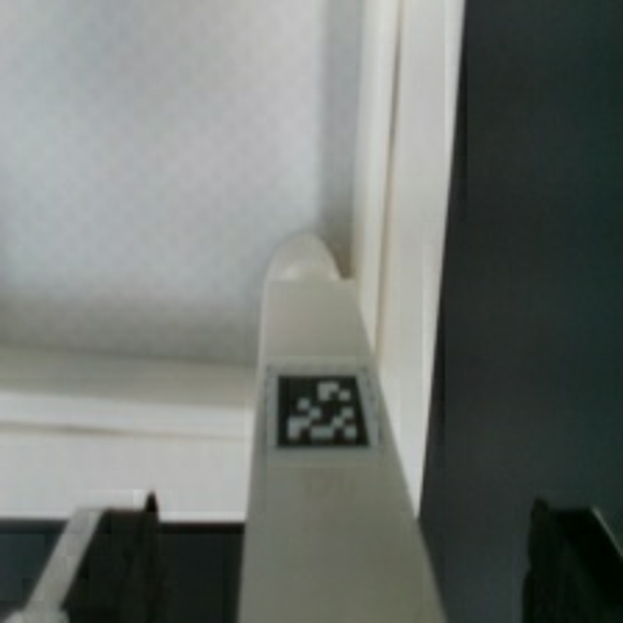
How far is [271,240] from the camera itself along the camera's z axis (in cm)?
18.1

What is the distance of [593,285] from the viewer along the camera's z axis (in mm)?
203

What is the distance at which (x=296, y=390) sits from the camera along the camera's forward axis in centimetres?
10.5

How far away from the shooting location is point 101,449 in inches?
6.45

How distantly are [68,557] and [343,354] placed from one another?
0.07m

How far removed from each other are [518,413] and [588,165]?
0.227 feet

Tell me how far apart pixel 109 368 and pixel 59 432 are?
2.2 centimetres

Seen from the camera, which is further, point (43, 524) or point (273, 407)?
point (43, 524)

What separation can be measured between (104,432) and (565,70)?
0.20 metres

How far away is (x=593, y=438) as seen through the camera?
0.713 ft

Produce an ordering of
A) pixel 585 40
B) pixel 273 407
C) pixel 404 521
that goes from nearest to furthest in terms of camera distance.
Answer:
pixel 404 521
pixel 273 407
pixel 585 40

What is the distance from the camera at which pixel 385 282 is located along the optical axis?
16.5 centimetres

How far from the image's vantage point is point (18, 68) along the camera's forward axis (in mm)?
161

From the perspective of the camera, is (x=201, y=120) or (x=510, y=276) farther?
(x=510, y=276)

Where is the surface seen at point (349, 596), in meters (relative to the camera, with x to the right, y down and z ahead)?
(0.005, 0.026, 0.070)

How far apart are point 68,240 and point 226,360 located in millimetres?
67

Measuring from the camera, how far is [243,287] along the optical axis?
18.3cm

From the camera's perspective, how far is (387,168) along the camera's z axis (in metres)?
0.16

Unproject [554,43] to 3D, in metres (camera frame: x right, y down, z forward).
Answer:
(0.098, -0.061, 0.181)

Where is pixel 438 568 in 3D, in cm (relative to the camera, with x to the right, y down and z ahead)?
(6.1, 7.4, 22.1)

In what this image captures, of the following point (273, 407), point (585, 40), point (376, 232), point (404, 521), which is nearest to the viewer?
point (404, 521)

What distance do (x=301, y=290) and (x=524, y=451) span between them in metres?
0.14

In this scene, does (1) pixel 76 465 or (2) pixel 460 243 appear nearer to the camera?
(1) pixel 76 465
